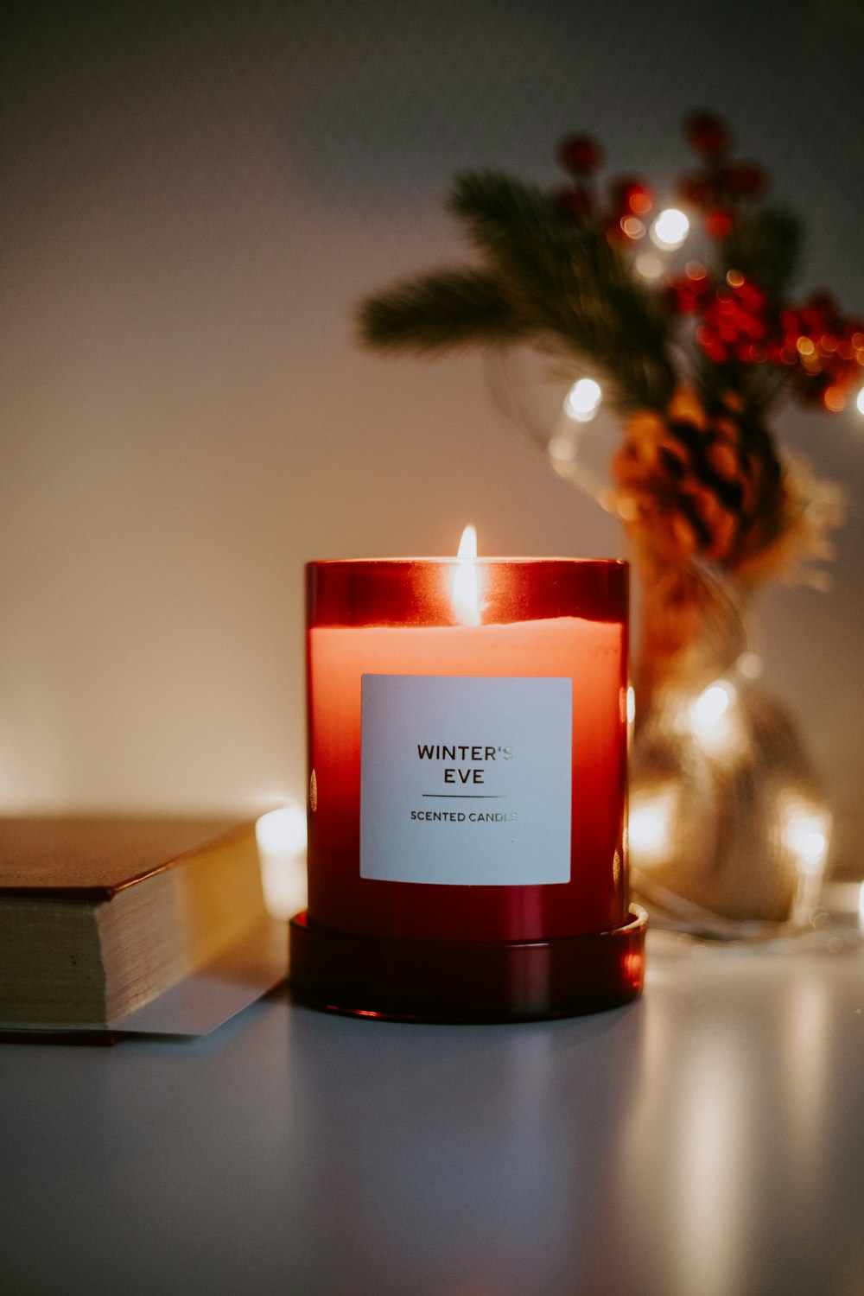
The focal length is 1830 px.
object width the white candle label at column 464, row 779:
57 millimeters
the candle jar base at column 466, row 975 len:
88 millimeters
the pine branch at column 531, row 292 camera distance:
570 millimeters
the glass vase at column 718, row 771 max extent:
112 millimeters
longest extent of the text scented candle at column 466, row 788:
115 millimeters
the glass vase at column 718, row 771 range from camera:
549 millimeters
